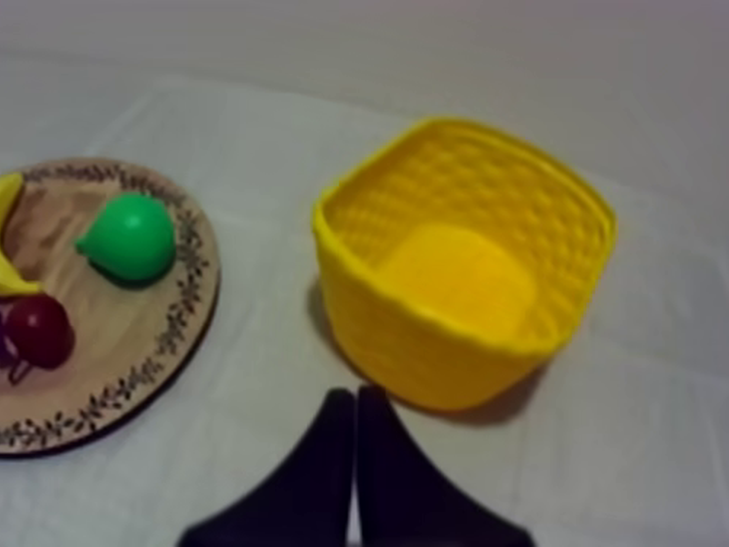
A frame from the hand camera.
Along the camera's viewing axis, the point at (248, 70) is 63 cm out.
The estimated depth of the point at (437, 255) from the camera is 48 cm.
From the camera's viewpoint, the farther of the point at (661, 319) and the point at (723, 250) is the point at (723, 250).
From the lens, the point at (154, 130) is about 55 cm away.
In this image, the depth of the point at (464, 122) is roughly 45 cm.
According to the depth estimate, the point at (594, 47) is 53 cm from the camera.
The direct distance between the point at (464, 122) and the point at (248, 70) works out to 31 cm.
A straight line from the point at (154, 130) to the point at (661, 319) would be 54 cm long.
